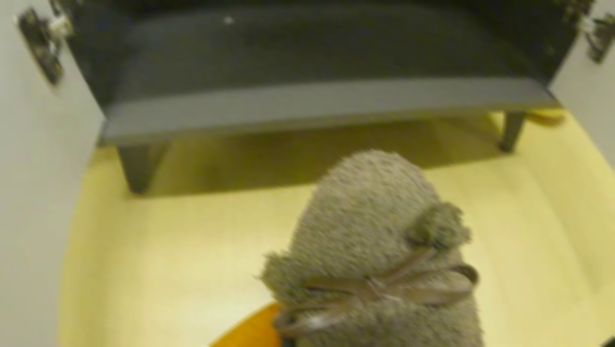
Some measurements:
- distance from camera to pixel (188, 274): 231 mm
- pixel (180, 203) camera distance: 266 mm
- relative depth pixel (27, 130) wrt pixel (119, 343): -73 mm
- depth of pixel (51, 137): 145 mm
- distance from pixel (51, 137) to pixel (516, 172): 384 mm
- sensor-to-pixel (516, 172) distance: 284 mm
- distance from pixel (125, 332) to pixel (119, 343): 14 mm
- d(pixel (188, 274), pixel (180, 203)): 71 mm
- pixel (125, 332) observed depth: 198 mm
